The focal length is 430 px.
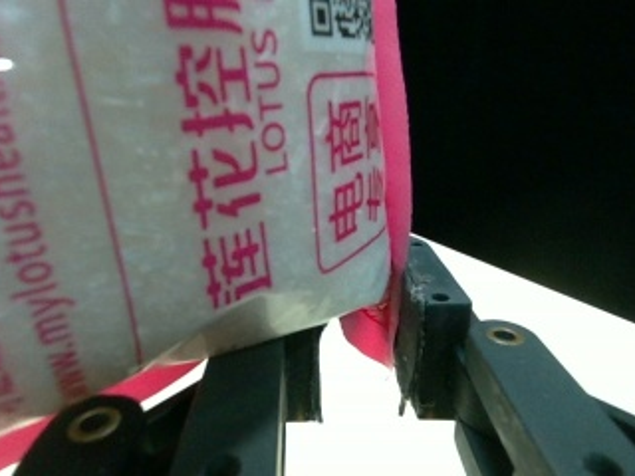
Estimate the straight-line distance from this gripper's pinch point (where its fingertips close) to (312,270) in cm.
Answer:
4.5

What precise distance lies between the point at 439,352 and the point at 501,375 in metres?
0.015

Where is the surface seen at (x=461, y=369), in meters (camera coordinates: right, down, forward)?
(0.025, 0.023, 0.075)

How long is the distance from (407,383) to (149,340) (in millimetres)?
48

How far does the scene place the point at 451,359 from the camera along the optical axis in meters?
0.077

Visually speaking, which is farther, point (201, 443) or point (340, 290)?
point (340, 290)

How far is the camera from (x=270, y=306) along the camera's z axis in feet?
0.223

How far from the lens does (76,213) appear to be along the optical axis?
0.049 metres

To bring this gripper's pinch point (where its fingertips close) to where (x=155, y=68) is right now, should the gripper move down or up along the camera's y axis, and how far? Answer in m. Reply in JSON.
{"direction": "up", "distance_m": 0.027}

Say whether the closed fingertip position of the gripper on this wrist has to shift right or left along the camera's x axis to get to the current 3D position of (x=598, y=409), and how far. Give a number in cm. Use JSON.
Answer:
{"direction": "right", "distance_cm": 2.7}

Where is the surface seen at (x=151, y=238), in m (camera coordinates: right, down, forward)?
(-0.021, 0.000, 0.054)

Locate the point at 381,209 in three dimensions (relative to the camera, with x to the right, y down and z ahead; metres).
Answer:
(0.011, -0.005, 0.076)

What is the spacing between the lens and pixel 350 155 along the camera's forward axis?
0.067 metres

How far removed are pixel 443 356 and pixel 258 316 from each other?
1.35 inches

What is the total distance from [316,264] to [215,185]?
0.022 metres

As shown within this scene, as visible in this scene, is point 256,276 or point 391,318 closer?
point 256,276

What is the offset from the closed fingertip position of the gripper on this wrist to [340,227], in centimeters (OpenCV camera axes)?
(-0.5, -0.9, -4.3)

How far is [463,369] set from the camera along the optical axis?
0.074 metres

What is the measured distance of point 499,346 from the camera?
70mm

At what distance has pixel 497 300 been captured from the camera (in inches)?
10.84

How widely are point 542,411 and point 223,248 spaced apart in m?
0.047

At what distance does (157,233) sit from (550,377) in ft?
0.191

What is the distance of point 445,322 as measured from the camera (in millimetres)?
75

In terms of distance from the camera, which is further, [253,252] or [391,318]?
[391,318]

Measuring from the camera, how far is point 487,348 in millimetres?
69
